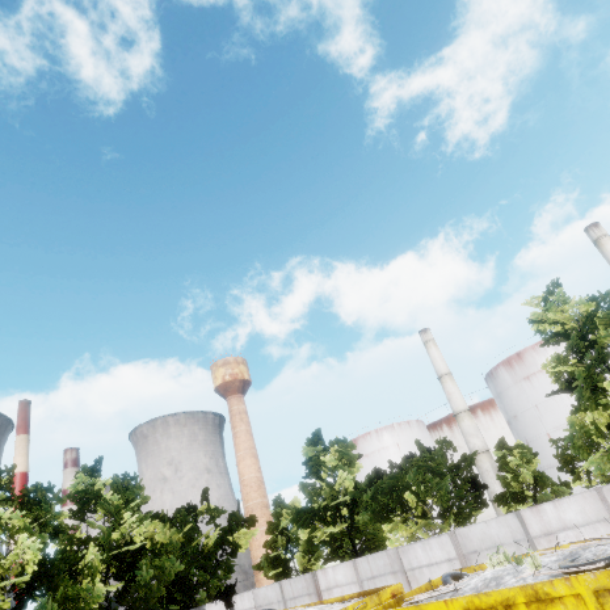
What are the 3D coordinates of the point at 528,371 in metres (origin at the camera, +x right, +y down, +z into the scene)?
(23.37, 7.23, 43.01)

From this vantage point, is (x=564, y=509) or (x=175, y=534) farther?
(x=175, y=534)

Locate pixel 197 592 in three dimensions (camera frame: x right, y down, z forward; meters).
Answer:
(-6.34, 17.14, 24.01)

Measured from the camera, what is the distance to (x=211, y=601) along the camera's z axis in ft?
84.8

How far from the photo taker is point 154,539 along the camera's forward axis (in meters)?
25.4

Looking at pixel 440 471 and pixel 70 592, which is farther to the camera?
pixel 440 471

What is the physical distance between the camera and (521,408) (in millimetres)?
43221

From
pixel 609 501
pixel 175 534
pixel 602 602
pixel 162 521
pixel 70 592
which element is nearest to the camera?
pixel 602 602

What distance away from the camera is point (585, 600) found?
24.1 ft

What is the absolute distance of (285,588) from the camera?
22.4m

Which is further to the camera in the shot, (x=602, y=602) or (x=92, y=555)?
(x=92, y=555)

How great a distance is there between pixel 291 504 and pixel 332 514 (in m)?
8.21

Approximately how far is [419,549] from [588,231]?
3914 centimetres

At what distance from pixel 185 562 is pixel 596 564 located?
2332 cm

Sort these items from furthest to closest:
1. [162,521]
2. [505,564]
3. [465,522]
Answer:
[162,521] → [465,522] → [505,564]

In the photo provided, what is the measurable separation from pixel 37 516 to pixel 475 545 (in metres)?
17.2

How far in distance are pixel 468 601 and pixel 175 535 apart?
21.5m

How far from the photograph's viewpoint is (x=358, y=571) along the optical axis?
1936cm

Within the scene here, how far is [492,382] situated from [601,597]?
43.4 m

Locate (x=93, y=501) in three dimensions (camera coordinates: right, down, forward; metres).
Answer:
(-10.58, 10.00, 20.76)

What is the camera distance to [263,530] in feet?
220

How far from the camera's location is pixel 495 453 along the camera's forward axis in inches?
1033

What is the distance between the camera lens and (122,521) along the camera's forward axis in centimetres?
1980
